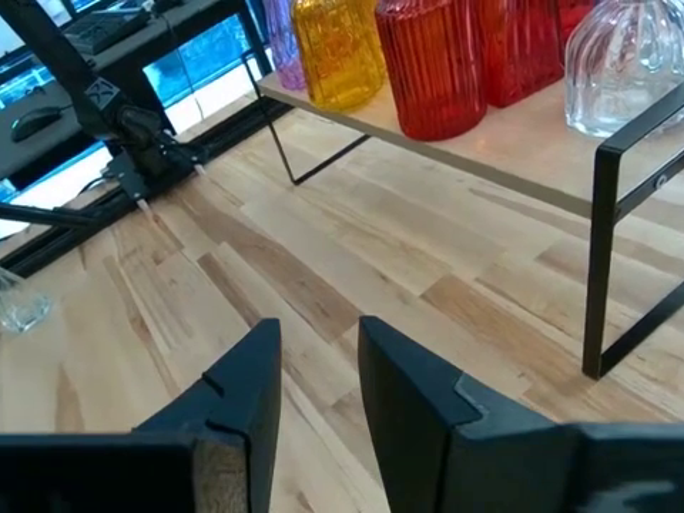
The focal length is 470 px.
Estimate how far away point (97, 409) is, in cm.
45.8
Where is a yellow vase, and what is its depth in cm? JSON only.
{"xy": [339, 43], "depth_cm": 36.8}
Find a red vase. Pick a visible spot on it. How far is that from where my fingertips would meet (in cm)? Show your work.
Where the fingertips would meet: at (320, 337), depth ≈ 10.9 cm
Red vase: at (428, 27), depth ≈ 27.5 cm
Ahead = object depth − fingertip depth = 27.5 − 10.9 = 16.6 cm
Right of the fingertips ≈ 8.0 cm
Down from the fingertips ≈ -15.6 cm
Total distance = √(ahead² + right² + down²) = √(16.6² + 8.0² + (-15.6)²) = 24.1 cm
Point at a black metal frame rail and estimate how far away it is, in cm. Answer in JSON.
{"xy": [612, 207], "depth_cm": 21.9}
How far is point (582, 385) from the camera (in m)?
0.310
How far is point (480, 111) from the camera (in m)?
0.312
